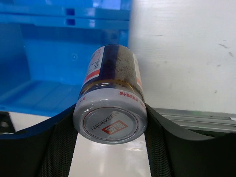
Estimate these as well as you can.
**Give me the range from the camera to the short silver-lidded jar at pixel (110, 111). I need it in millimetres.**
105 millimetres

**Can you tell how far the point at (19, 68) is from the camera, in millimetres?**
286 millimetres

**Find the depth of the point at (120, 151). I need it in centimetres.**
39.9 centimetres

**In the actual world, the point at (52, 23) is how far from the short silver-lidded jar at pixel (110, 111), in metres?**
0.137 metres

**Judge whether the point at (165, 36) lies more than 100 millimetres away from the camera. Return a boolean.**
true

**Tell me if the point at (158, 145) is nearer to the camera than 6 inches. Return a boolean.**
true

